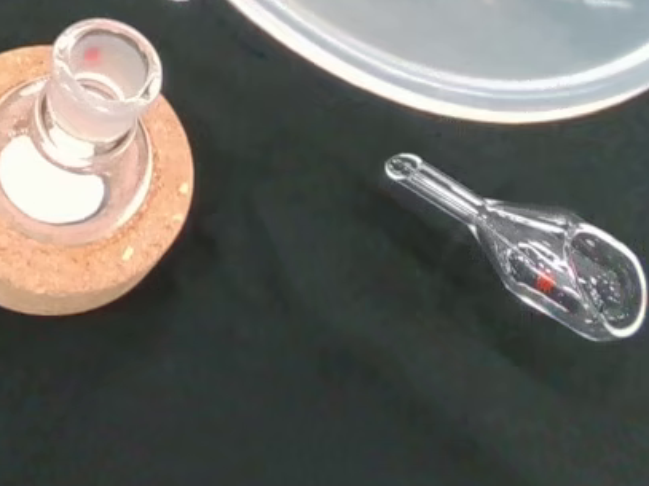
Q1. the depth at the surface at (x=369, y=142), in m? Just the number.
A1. 0.356

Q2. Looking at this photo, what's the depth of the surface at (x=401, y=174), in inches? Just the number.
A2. 14.0

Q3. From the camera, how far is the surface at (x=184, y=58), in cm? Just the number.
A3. 33.7

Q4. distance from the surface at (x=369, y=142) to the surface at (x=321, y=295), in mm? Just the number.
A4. 62

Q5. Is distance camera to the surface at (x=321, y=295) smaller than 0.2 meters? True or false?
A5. false

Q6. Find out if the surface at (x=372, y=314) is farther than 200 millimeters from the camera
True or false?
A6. true

